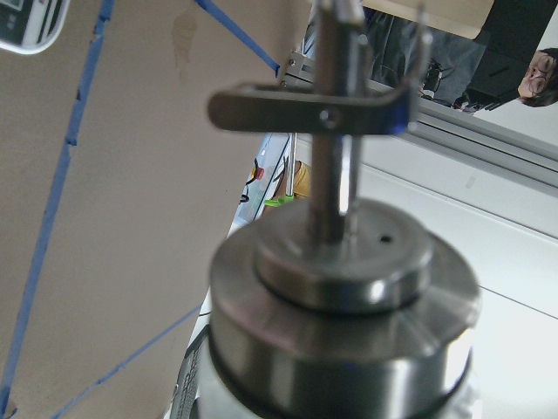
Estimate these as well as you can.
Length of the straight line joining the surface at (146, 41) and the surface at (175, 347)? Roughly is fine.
51 centimeters
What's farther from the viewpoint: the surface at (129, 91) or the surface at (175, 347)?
the surface at (175, 347)
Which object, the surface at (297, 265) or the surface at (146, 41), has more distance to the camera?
the surface at (146, 41)
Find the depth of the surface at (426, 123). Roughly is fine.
55 centimeters
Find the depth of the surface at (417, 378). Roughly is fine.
11 centimeters
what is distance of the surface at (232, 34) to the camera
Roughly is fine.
41 centimeters
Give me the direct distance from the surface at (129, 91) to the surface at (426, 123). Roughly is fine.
40 centimeters
